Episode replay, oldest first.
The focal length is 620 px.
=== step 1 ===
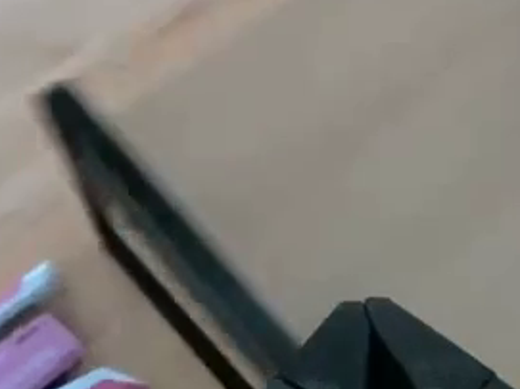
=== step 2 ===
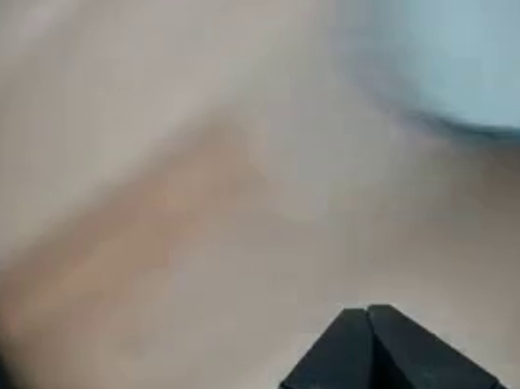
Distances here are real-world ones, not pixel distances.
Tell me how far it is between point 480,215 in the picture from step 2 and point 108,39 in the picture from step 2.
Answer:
11.5 cm
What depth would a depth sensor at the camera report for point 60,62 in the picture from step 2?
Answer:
19.2 cm
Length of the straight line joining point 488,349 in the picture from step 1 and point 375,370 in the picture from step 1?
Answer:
30.1 cm
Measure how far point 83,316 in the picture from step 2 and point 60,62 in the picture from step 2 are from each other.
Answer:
8.0 cm
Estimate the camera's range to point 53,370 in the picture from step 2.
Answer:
21.0 cm
